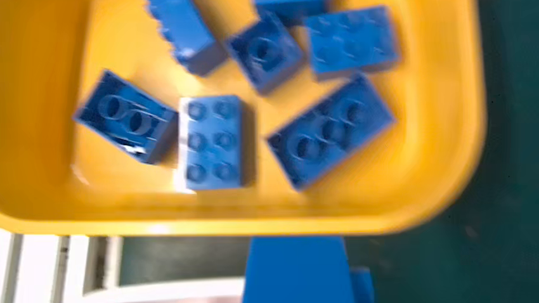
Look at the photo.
[request] If the robot shifts sideways to the camera's left, does it go away from or toward the yellow rounded plastic tub near 59,20?
[reply] toward
[request] If x were measured rightward from the left edge, which of the blue brick near 122,113 and the image centre would have the higher x, the centre or the object?
[reply] the centre
